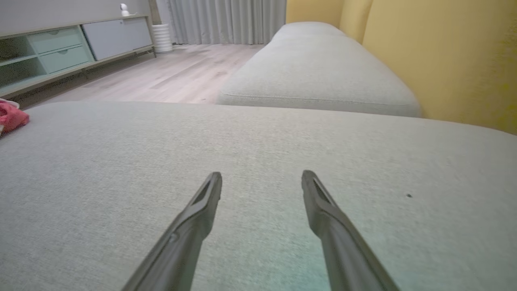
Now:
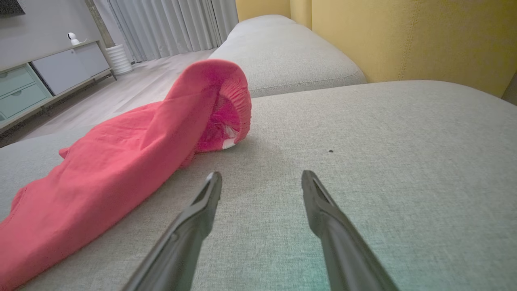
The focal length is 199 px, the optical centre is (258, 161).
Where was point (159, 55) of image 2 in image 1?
[200, 41]
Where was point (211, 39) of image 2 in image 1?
[253, 35]
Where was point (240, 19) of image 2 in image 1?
[288, 21]
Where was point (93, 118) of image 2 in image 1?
[129, 90]
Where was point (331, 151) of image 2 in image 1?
[409, 196]
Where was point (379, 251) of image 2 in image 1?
out of view
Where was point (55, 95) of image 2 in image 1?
[97, 60]
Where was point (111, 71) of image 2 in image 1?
[153, 48]
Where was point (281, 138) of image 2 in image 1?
[350, 166]
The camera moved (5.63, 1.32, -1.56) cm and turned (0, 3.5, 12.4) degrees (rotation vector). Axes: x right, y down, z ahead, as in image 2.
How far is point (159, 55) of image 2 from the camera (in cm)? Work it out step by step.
Same point in image 1: (200, 41)
Lens distortion: small
Corrected for the turn = (200, 41) rotated by (0, -3.5, -12.4) degrees = (161, 55)
Disparity in x = 161 - 159 = 2 px, too small to triangulate
Estimated depth ≈ 340.2 cm
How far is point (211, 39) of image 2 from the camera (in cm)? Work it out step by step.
Same point in image 1: (253, 35)
Lens distortion: small
Corrected for the turn = (253, 35) rotated by (0, -3.5, -12.4) degrees = (214, 39)
Disparity in x = 214 - 211 = 3 px, too small to triangulate
Estimated depth ≈ 323.8 cm
